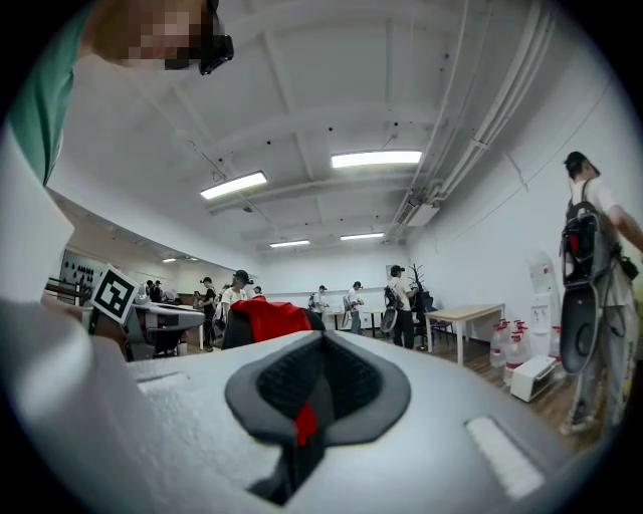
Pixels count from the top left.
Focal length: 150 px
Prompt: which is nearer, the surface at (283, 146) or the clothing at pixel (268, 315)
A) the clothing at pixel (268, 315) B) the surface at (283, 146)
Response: A) the clothing at pixel (268, 315)

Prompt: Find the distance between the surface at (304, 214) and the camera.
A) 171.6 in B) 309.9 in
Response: A) 171.6 in

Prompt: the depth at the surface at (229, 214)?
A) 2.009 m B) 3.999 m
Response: B) 3.999 m

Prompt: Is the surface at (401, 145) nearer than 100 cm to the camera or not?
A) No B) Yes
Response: A) No

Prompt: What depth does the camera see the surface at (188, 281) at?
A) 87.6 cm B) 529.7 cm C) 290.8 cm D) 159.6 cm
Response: B) 529.7 cm

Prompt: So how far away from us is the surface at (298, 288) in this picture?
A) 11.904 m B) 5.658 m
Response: B) 5.658 m

